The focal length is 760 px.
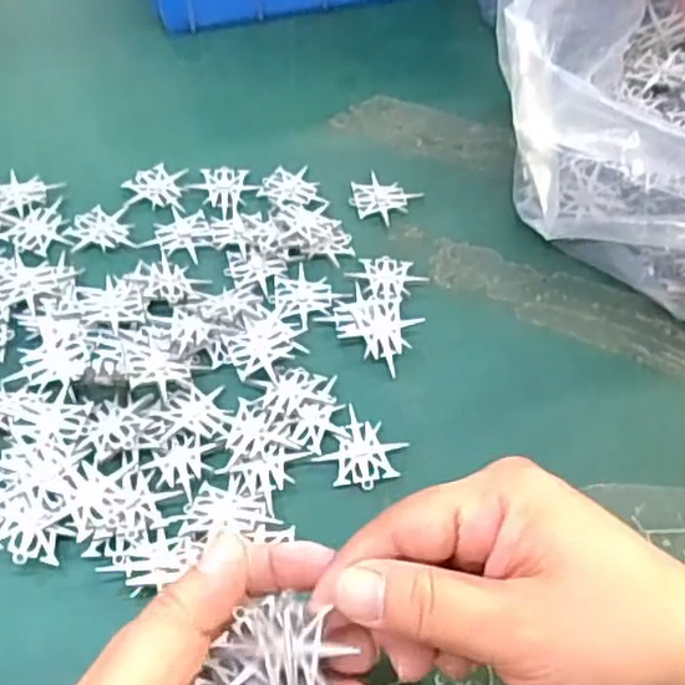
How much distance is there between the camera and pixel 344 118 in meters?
0.473

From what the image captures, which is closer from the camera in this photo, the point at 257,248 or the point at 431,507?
the point at 431,507

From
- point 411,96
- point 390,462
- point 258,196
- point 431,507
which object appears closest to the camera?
point 431,507

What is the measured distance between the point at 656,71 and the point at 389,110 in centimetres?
15.4

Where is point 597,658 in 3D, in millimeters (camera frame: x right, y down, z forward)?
(69, 85, 206)

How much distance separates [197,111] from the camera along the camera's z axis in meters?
0.473

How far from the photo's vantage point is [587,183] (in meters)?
0.399

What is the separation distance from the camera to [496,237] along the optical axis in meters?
0.422

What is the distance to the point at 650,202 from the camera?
39.5 cm

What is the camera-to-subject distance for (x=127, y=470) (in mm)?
319

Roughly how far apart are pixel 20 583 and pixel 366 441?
154mm

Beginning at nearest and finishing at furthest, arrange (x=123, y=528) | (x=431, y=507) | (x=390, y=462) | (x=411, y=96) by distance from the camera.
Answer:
(x=431, y=507) < (x=123, y=528) < (x=390, y=462) < (x=411, y=96)

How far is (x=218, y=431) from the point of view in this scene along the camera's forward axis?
335 millimetres

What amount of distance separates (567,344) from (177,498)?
0.666 feet

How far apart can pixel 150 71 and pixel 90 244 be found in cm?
15.3

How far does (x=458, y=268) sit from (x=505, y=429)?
0.100 m

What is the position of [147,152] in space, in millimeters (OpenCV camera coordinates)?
(-114, -111, 446)

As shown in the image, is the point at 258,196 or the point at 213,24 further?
the point at 213,24

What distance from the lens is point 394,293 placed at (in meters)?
0.386

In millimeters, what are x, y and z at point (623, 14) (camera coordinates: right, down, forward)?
(161, -188, 442)

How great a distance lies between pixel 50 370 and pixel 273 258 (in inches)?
4.86

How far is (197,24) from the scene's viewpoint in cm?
50.5

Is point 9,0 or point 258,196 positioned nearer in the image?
point 258,196
